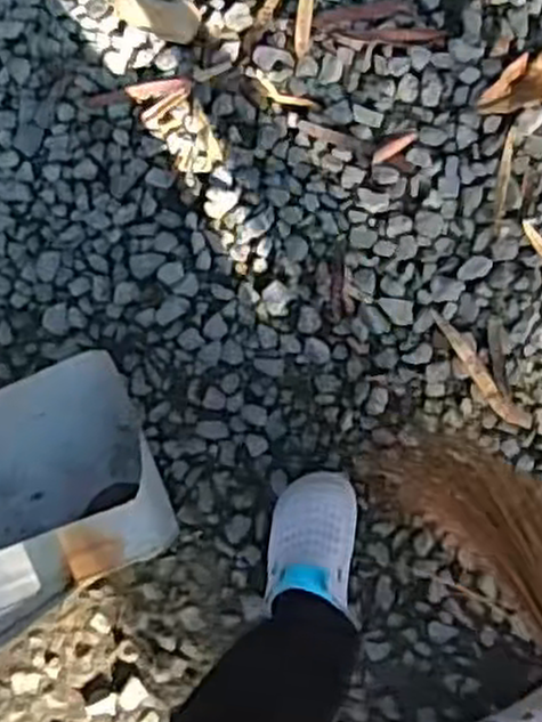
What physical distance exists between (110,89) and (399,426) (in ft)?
2.09

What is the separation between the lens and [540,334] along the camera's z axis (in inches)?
46.73

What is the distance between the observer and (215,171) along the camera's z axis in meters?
1.27

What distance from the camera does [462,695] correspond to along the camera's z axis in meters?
1.20

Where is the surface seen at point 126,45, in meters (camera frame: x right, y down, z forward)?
(-0.212, -0.462, 1.300)

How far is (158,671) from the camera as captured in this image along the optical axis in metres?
1.28

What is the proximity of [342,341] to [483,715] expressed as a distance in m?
0.51

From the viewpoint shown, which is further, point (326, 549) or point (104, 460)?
point (104, 460)

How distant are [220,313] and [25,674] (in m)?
0.57

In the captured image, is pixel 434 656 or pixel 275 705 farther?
pixel 434 656

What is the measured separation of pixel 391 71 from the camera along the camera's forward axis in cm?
123.2

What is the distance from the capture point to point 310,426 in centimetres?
124.3

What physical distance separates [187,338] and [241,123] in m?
0.31

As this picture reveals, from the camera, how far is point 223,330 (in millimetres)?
1268

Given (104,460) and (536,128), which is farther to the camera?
(104,460)

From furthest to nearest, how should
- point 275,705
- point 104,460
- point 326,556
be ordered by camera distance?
point 104,460 → point 326,556 → point 275,705

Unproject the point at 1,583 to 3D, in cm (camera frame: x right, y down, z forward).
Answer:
(-29.3, 24.0, 103.4)

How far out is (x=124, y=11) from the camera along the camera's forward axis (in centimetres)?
130.1

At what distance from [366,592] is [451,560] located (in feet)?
0.39

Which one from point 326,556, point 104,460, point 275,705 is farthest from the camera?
point 104,460

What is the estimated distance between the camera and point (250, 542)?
49.44 inches

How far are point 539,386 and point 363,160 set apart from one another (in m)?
0.39

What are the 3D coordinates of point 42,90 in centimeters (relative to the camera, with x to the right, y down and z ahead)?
(-33.7, -40.1, 132.8)
